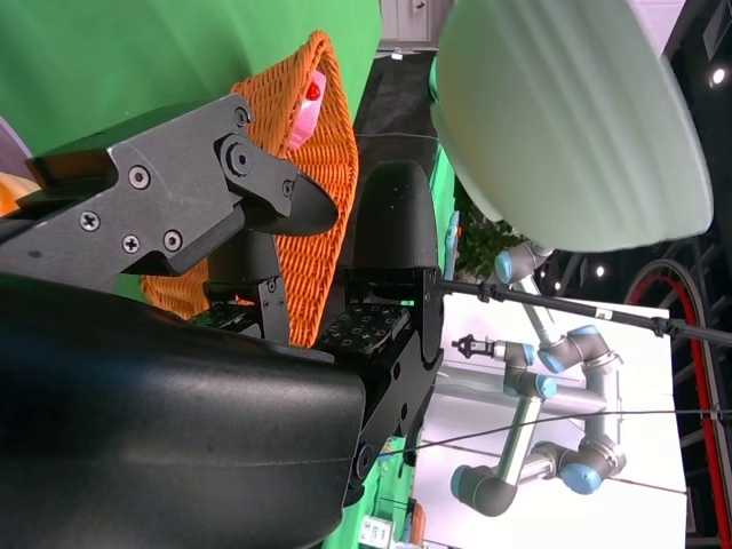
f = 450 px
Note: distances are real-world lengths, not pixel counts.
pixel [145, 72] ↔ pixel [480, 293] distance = 760 millimeters
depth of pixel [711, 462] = 3117 millimeters
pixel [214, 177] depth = 109 millimeters
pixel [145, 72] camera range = 298 millimeters
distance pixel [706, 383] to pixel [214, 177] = 4312 millimeters
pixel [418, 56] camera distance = 1278 millimeters
